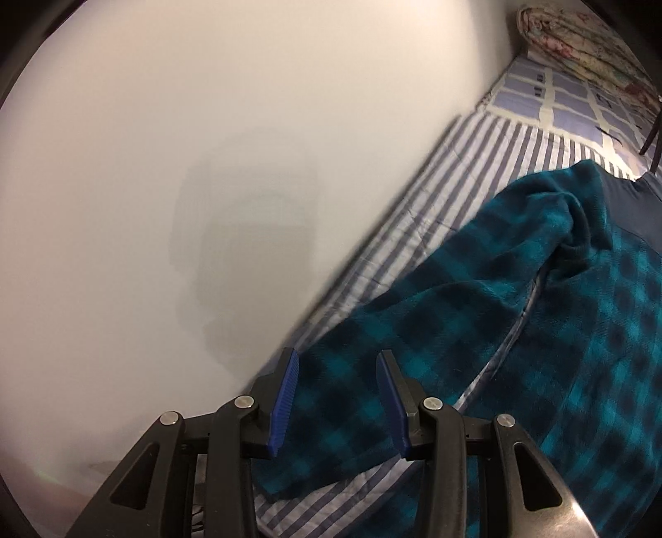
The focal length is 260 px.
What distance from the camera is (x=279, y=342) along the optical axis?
313mm

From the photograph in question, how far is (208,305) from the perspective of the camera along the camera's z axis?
0.216m

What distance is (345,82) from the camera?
207 mm

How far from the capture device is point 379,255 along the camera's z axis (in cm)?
32.5

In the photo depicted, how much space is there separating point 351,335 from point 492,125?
1.425ft

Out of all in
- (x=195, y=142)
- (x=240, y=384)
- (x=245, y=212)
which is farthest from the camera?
(x=240, y=384)

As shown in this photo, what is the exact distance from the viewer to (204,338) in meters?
0.226

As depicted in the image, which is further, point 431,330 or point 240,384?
point 240,384

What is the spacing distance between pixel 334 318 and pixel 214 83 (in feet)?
0.936

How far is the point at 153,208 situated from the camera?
145 millimetres

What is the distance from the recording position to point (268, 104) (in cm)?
17.0

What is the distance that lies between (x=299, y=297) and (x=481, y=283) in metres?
0.204

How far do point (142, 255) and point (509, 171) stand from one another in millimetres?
449

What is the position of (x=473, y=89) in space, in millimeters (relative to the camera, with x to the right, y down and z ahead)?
(321, -436, 382)

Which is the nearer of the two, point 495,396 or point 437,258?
point 495,396

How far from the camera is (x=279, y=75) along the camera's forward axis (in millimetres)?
160

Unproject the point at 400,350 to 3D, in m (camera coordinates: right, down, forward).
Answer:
(0.062, 0.062, 0.220)

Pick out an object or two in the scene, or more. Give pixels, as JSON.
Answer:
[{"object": "folded floral quilt", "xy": [579, 46]}]
